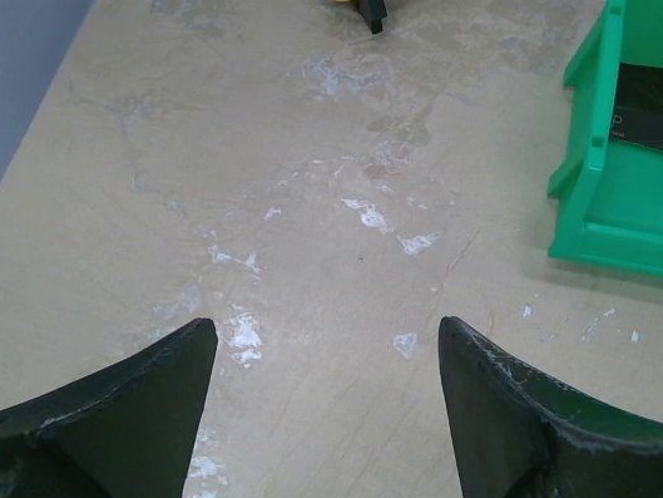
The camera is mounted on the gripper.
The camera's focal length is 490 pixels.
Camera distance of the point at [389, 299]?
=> From the lens, the point at [389, 299] is about 33.4 cm away.
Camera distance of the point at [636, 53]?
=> From the lens, the point at [636, 53] is about 33.5 cm away.
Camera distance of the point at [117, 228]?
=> From the lens, the point at [117, 228] is about 36.8 cm away.
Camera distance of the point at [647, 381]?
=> From the lens, the point at [647, 381] is about 30.4 cm away.
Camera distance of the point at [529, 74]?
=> From the lens, the point at [529, 74] is about 36.5 cm away.
